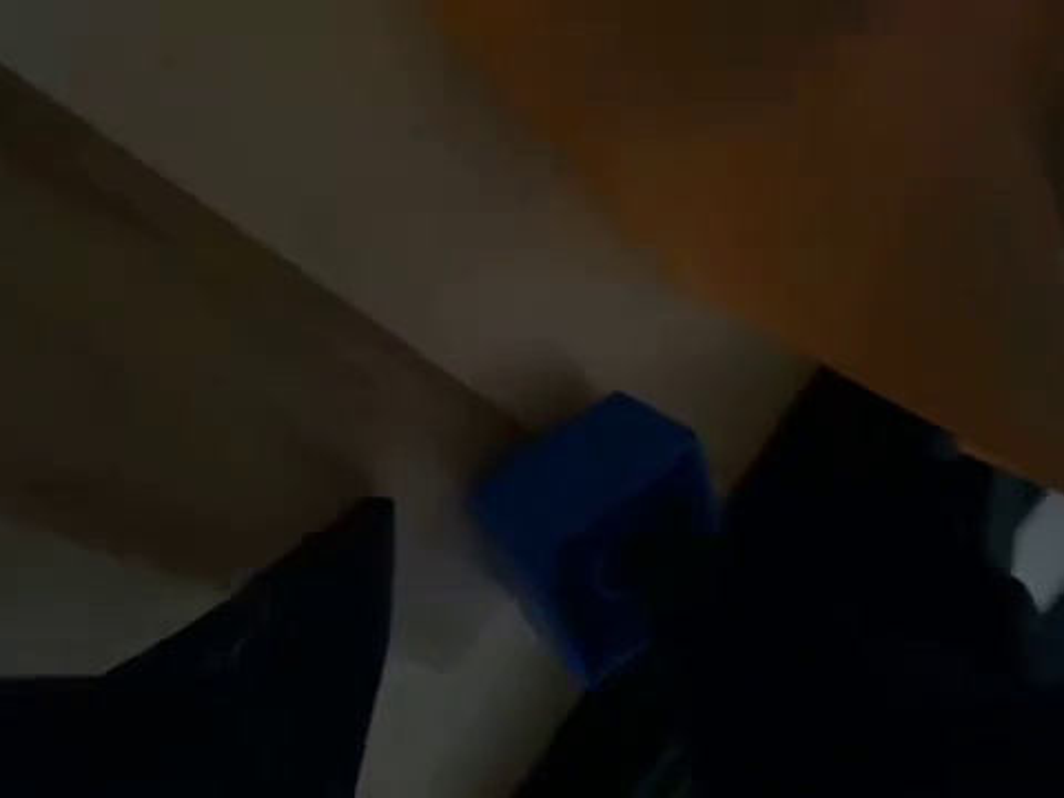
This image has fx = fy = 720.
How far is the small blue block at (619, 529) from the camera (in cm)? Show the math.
True size ~ 3.3 cm
Opposite edges: (518, 590), (709, 477)
Size in pixels = sqrt((709 - 518)**2 + (590 - 477)**2) = 222 px
Depth = focal length * true size / size in pixels = 720 * 3.3 / 222 = 10.7 cm
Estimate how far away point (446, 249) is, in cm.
9.6
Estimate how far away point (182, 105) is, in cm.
7.7
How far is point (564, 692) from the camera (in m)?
0.143
